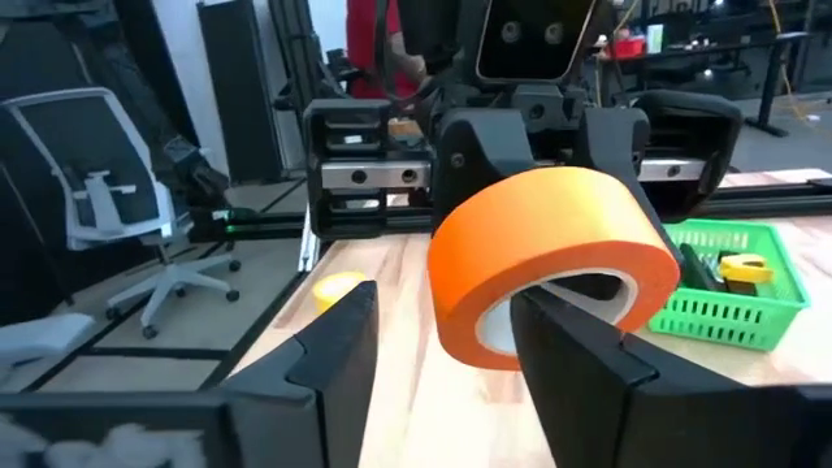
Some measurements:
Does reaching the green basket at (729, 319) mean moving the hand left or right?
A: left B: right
B
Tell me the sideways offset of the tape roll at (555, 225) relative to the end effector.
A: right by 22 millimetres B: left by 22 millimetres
A
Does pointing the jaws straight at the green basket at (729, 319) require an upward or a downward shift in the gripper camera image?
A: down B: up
A
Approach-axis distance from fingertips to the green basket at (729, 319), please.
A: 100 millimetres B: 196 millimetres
B
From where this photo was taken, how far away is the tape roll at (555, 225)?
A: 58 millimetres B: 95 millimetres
B
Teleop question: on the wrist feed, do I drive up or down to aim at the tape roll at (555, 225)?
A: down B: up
B
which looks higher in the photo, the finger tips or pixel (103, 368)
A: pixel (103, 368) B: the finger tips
B
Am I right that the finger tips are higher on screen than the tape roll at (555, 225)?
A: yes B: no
B
